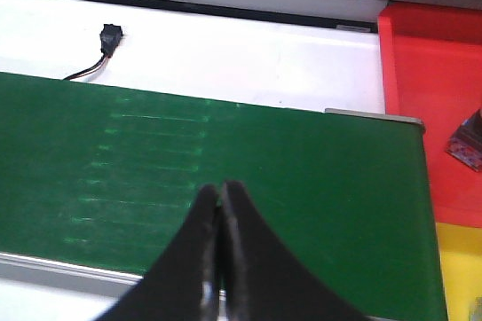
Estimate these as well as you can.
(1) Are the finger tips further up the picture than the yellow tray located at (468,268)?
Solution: Yes
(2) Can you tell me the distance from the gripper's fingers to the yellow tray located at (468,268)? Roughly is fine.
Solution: 322mm
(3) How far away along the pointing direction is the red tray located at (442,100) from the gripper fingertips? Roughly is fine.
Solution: 326mm
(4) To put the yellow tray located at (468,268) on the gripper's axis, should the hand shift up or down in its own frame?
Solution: Down
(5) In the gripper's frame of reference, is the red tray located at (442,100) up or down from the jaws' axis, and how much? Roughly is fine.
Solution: 89mm down
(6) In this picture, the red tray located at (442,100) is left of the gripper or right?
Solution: Right
